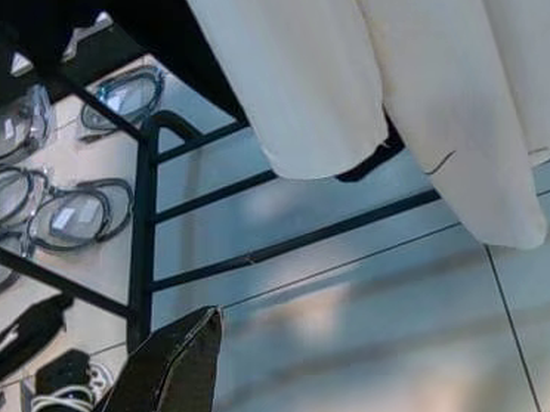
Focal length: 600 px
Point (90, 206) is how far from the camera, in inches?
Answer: roughly 49.9 in
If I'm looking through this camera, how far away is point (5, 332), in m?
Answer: roughly 1.136 m
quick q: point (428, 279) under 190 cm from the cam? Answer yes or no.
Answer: yes
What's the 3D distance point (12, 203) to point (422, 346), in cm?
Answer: roughly 103.1 cm
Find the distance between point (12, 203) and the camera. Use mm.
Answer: roughly 1408 mm
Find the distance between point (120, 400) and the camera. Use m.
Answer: roughly 0.082 m
